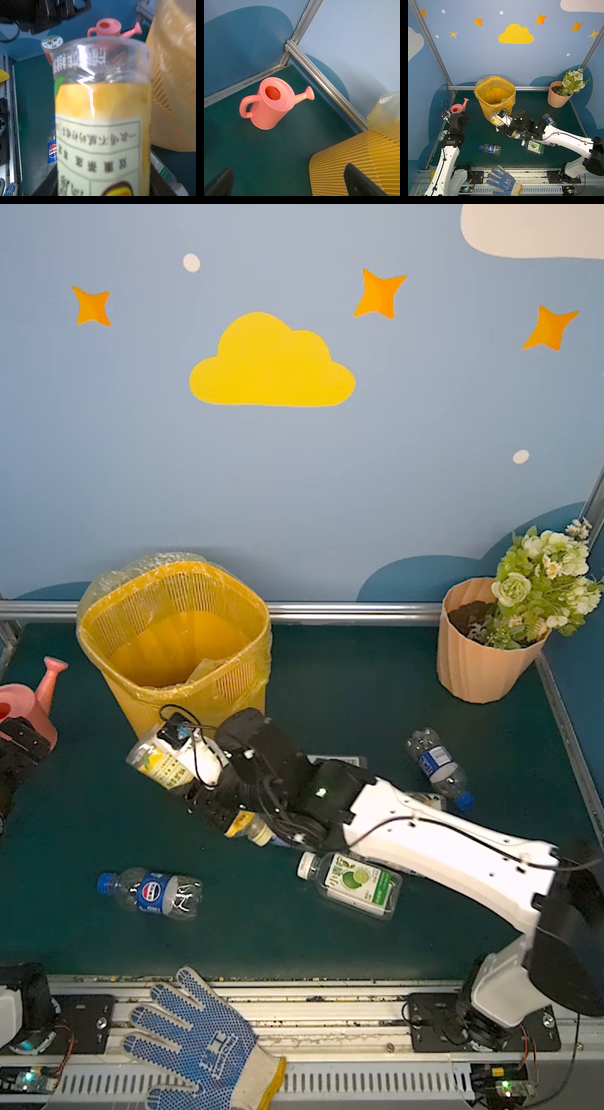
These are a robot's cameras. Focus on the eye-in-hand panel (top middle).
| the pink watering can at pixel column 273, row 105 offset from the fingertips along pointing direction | 16.5 centimeters |
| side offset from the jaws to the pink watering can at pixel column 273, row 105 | 2.7 centimeters to the left |
